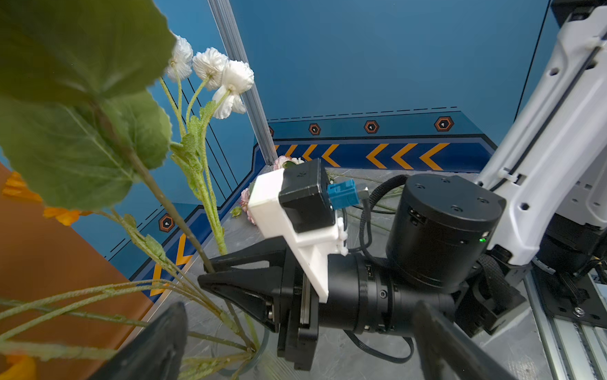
- lens-to-point at x=423, y=305 distance: 9.3 cm
- the point at x=553, y=361 depth: 33.6 cm
- the point at x=209, y=88 vs the point at x=457, y=2 farther: the point at x=457, y=2
- the point at x=307, y=110 z distance from camera: 78.7 cm
